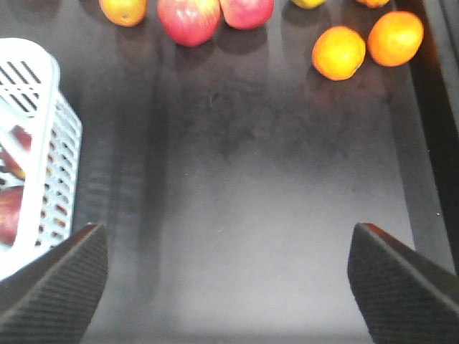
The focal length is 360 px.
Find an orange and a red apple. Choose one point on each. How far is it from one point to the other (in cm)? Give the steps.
Orange: at (396, 36), depth ≈ 50.5 cm
Red apple: at (190, 21), depth ≈ 52.3 cm
Gap across the image ≈ 29.2 cm
Depth gap = 52.3 - 50.5 = 1.8 cm
Total distance = √(gap across the image² + depth gap²) = √(29.2² + 1.8²) = 29.3 cm
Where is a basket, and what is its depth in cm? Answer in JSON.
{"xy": [51, 191], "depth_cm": 41.2}
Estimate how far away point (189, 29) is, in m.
0.529
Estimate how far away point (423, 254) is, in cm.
46.2
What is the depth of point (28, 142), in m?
0.420
